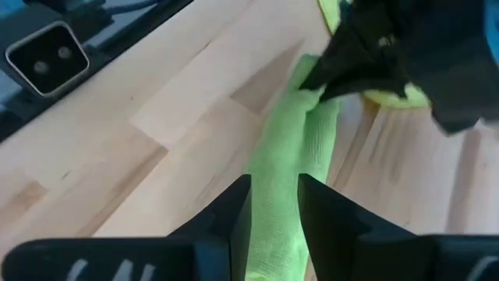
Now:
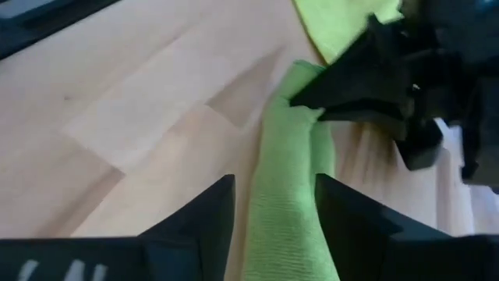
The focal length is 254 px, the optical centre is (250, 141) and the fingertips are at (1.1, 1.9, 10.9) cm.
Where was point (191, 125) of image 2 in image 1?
[216, 115]
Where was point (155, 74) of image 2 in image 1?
[191, 75]
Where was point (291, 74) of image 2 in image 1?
[298, 67]
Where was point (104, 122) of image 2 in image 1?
[155, 113]
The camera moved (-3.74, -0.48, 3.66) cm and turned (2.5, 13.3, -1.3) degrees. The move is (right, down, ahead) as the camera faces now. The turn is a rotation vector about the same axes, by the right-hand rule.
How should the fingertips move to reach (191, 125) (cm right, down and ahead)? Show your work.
Match in image 1: (216, 115)
Lens distortion: small
Corrected for the turn = (216, 115) rotated by (-2.5, -13.3, 1.3) degrees = (154, 123)
Parallax in x = 154 - 191 = -37 px
Pixels from centre = 154 - 250 = -96 px
Depth = (focal length * move right - pixels from centre * move ahead) / parallax = (254 * (-3.74) - (-96) * 3.66) / (-37) = (-949.96 - (-351.36)) / (-37) = -598.6 / (-37) = 16.2 cm
Right of the camera = (x - centre x) * depth / focal length = (191 - 250) * 16.2 / 254 = -3.8 cm
Down from the camera = (y - centre y) * depth / focal length = (125 - 141) * 16.2 / 254 = -1.0 cm
Offset = (right, down, depth) - fingertips = (-3.8, -1.0, 16.2) - (1.1, 1.9, 10.9) = (-4.9, -2.9, 5.3) cm
Between the fingers? no
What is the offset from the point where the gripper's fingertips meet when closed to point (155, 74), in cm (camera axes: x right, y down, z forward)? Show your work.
Match in image 1: (191, 75)
Lens distortion: small
Corrected for the turn = (191, 75) rotated by (-2.5, -13.3, 1.3) degrees = (127, 80)
Parallax in x = 127 - 155 = -28 px
Pixels from centre = 127 - 250 = -123 px
Depth = (focal length * move right - pixels from centre * move ahead) / parallax = (254 * (-3.74) - (-123) * 3.66) / (-28) = (-949.96 - (-450.18)) / (-28) = -499.78 / (-28) = 17.8 cm
Right of the camera = (x - centre x) * depth / focal length = (155 - 250) * 17.8 / 254 = -6.7 cm
Down from the camera = (y - centre y) * depth / focal length = (74 - 141) * 17.8 / 254 = -4.7 cm
Offset = (right, down, depth) - fingertips = (-6.7, -4.7, 17.8) - (1.1, 1.9, 10.9) = (-7.8, -6.6, 6.9) cm
Between the fingers? no
